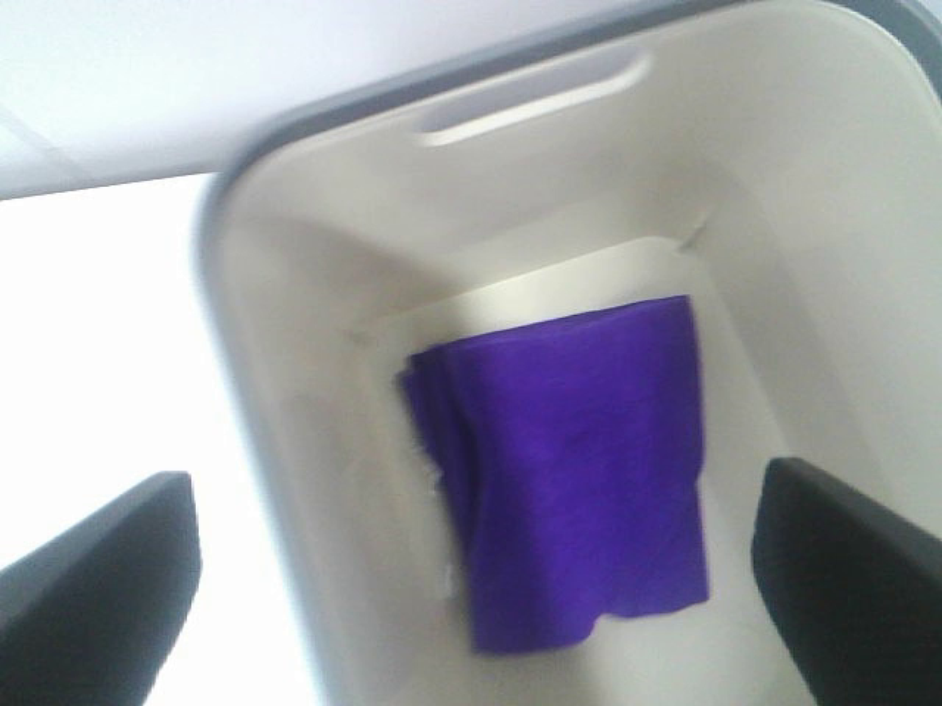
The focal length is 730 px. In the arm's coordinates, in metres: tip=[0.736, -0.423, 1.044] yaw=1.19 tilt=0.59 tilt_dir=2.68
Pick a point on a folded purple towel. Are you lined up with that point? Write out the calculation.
Folded purple towel: at (574, 471)
Going straight down, the gripper lands at: (429, 503)
Offset right in the image: about 0.075 m
Offset up in the image: about 0.017 m
Image right, in the arm's axes = (cos(yaw), sin(yaw)) = (cos(1.19), sin(1.19)) = (0.372, 0.928)
Image up, in the arm's axes = (-sin(yaw), cos(yaw)) = (-0.928, 0.372)
Move = offset right * image right + offset up * image up = 0.075 * (0.372, 0.928) + 0.017 * (-0.928, 0.372) = (0.012, 0.076) m
Target = tip + move = (0.736, -0.423) + (0.012, 0.076) = (0.748, -0.347) m
Distance to move = sqrt(0.012^2 + 0.076^2) = 0.077 m
Lined up (within 0.02 m)? 0.077 >= 0.02, so no
